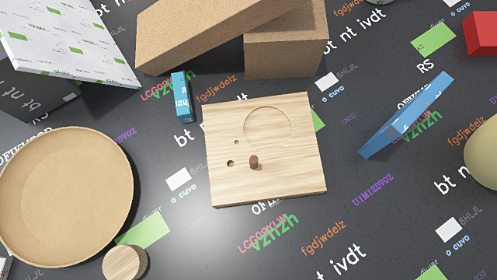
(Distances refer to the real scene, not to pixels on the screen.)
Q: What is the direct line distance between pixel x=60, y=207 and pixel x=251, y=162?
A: about 21.3 cm
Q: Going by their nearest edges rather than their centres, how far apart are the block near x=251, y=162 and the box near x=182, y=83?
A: about 1.2 cm
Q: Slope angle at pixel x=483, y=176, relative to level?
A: about 79 deg
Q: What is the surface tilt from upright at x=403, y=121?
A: about 90 deg
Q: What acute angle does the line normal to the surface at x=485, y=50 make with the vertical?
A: about 89 deg
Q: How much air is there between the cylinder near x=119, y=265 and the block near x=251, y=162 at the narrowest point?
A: about 8.3 cm
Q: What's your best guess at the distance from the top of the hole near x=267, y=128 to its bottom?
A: about 0.4 cm
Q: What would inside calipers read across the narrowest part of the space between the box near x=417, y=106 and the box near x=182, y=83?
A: about 18.8 cm
